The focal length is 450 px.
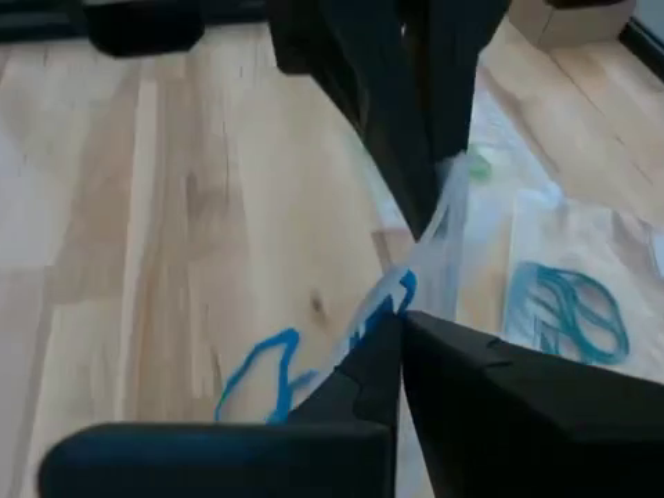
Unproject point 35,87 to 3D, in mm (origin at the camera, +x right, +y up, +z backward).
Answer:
(-288, 157, -449)

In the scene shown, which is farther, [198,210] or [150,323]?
[198,210]

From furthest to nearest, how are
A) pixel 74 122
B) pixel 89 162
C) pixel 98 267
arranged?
pixel 74 122
pixel 89 162
pixel 98 267

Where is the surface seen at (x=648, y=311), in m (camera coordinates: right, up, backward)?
(0.218, -0.043, -0.294)

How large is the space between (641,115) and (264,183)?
1.224 ft

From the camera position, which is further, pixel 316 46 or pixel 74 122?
pixel 74 122

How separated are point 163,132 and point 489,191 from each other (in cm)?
28.9

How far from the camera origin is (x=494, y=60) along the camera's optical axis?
48.0cm

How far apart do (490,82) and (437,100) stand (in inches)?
15.77

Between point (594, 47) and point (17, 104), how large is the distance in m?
0.607

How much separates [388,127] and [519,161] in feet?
1.049

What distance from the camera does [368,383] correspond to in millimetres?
69

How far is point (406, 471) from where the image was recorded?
24.1 centimetres

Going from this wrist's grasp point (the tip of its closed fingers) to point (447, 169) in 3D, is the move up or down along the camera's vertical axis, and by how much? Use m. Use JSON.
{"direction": "up", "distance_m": 0.038}

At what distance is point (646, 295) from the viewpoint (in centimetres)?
30.2

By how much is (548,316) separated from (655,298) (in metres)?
0.082

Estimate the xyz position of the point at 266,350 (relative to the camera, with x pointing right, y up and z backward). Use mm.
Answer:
(-41, -64, -284)

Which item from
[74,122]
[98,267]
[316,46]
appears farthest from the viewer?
[74,122]

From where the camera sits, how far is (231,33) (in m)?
0.511

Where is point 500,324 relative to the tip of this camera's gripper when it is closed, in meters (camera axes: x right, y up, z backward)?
(0.095, -0.031, -0.183)

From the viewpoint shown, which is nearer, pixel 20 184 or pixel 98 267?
pixel 98 267

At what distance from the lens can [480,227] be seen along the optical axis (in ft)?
1.117

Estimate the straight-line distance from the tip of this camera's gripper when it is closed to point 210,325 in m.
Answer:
0.211

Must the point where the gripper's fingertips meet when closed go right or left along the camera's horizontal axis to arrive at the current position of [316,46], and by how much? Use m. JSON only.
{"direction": "left", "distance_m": 0.021}

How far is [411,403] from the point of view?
84 mm

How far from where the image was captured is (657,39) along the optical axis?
472mm

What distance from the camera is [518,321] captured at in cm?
29.1
